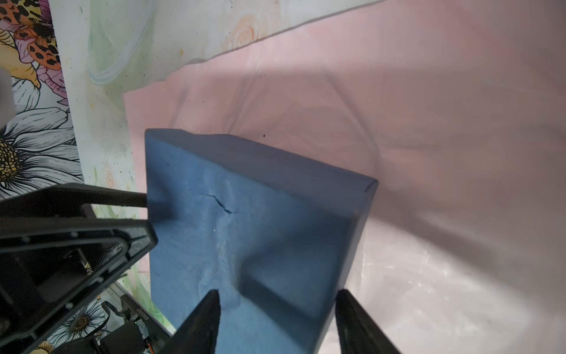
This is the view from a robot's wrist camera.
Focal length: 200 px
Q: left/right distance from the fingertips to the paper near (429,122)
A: Right 0.082 metres.
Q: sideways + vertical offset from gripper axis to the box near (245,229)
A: Left 0.014 metres and up 0.029 metres.
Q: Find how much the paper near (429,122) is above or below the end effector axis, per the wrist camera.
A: Up 0.069 metres.
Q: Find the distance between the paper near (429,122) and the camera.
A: 0.105 metres.
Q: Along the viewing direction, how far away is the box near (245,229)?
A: 0.094 metres.
